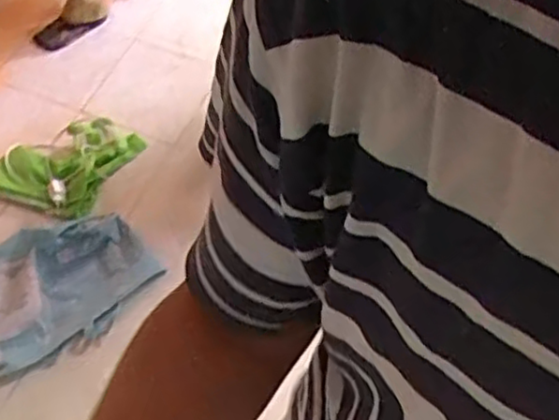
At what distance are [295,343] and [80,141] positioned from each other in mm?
1600

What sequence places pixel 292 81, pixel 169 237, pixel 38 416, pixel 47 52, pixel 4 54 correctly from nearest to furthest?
pixel 292 81
pixel 38 416
pixel 169 237
pixel 47 52
pixel 4 54

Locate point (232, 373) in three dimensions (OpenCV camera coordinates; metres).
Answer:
(-0.030, 0.104, 0.453)

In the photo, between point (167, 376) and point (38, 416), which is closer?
point (167, 376)

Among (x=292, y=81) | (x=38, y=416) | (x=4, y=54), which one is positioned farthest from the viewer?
(x=4, y=54)

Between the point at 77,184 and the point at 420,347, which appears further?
the point at 77,184

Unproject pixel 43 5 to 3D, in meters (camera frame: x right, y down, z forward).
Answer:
(-0.890, -0.772, 2.704)

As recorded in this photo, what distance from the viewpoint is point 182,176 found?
1.96 metres

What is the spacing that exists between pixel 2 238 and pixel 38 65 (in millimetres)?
587

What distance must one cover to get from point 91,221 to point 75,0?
82.8cm

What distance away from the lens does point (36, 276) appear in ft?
5.62

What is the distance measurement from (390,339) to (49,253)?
1598 mm

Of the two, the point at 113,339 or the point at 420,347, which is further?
the point at 113,339

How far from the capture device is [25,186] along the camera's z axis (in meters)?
1.96

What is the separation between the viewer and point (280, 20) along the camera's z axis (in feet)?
0.86

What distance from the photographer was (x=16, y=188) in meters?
1.91

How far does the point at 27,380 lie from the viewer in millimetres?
1600

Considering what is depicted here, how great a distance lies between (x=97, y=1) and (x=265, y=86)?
2221mm

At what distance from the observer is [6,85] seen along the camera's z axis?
6.649 feet

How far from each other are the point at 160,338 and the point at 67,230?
4.687 feet

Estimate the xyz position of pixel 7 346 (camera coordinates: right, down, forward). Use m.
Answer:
(-0.609, 0.306, 1.610)

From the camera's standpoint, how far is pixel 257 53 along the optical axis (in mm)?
278

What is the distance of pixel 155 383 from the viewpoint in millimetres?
443
